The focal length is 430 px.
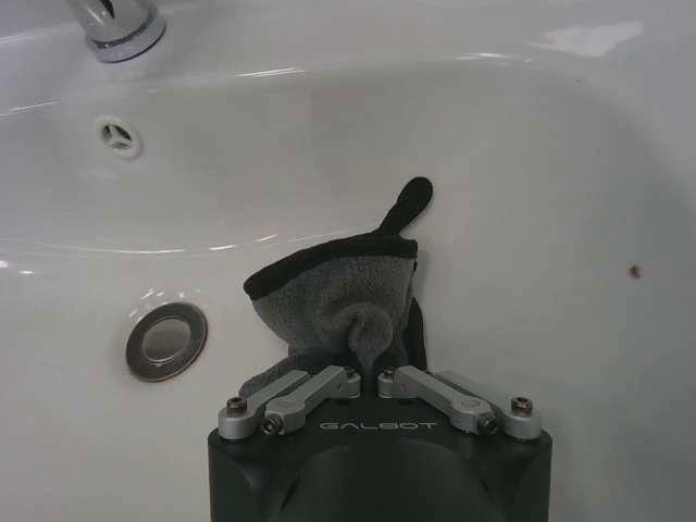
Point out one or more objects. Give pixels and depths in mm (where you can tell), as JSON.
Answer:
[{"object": "washbasin", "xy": [326, 143], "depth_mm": 248}, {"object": "dark grey towel", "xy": [333, 299]}, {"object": "brass drain", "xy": [165, 339], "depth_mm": 298}]

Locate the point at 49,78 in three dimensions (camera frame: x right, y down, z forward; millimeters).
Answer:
(-193, -122, 278)

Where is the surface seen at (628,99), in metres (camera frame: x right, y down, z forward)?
(0.109, -0.063, 0.160)

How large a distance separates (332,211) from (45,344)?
0.233m

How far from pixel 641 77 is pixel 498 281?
0.100 m

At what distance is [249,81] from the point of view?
23.1cm

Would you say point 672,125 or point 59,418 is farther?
point 59,418

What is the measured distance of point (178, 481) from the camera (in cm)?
24.1

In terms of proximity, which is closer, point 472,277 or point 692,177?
point 692,177

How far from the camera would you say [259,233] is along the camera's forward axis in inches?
11.63

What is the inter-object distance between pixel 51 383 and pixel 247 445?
254 mm

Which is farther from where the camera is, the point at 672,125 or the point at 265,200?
the point at 265,200

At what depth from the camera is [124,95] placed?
0.814 ft

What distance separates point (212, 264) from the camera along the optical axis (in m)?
0.309

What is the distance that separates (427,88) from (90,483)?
0.294 metres

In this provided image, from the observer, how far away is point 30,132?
0.272m

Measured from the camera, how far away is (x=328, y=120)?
23.8 centimetres

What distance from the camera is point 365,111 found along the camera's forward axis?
9.09 inches
